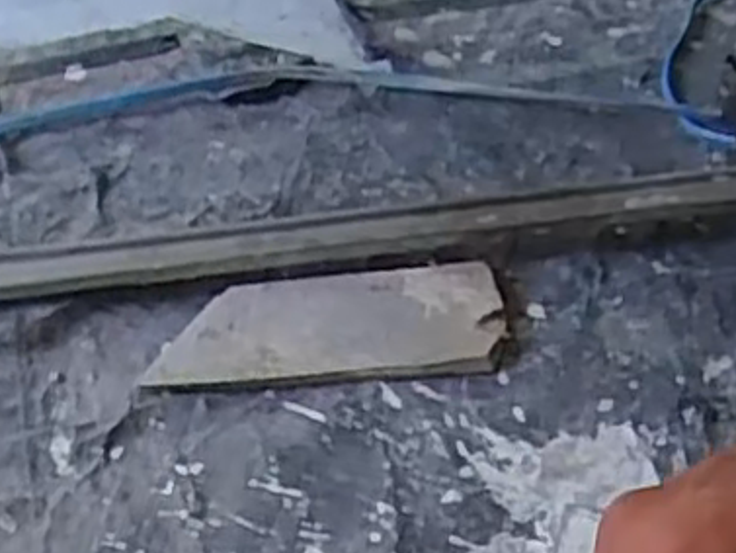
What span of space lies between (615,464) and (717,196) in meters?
0.209

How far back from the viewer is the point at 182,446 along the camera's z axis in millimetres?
685

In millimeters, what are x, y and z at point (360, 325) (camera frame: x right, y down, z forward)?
(-5, 29, 740)

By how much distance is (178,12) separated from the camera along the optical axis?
101.0 centimetres

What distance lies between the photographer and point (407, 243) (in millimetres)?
764

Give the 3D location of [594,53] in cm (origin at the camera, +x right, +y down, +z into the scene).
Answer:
(18.4, -18.1, 97.2)

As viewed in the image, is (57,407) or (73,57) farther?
(73,57)

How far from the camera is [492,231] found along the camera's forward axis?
773mm

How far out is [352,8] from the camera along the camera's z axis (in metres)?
1.006

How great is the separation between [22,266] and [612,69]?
0.492 metres

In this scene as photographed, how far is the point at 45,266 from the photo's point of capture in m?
0.737

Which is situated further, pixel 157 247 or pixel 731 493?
pixel 157 247

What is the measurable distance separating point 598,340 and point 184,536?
0.279 metres

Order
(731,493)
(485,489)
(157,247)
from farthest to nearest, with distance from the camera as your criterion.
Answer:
(157,247)
(485,489)
(731,493)

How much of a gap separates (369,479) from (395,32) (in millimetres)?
429

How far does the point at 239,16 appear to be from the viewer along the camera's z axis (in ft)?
3.298

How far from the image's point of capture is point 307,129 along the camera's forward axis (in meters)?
0.892

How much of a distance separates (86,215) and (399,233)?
0.220 m

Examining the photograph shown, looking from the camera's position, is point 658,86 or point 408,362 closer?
point 408,362

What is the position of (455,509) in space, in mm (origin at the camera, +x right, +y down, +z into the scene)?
(47, 125, 664)

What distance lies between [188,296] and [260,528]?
0.555ft

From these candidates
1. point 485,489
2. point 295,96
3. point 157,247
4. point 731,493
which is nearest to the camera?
point 731,493

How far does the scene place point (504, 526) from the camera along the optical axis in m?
0.659
